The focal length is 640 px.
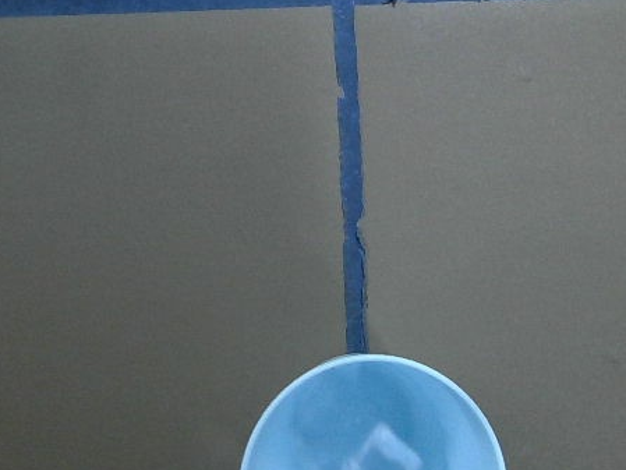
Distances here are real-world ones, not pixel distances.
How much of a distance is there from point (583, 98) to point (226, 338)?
0.614 feet

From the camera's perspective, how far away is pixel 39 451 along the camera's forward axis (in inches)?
10.77

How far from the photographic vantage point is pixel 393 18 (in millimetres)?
282

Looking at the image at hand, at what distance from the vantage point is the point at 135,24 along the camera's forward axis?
0.282 m

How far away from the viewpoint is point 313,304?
27.6 cm

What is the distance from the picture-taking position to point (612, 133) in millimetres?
278

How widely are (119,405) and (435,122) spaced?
0.591 feet

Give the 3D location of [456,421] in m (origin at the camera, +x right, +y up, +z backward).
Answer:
(0.047, -0.061, -0.216)

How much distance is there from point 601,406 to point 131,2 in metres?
0.268

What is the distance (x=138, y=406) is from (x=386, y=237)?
125mm

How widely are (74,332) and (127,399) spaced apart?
3.6 centimetres

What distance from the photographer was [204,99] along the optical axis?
0.281 meters

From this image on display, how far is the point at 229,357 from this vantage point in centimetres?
27.5

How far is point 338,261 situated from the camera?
277 mm

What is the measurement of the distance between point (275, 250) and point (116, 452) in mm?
105

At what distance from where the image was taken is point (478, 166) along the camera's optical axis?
0.912ft

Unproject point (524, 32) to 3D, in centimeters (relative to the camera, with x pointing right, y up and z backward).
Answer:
(9.5, 9.0, -28.1)

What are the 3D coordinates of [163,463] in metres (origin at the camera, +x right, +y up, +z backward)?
(-0.061, -0.094, -0.273)
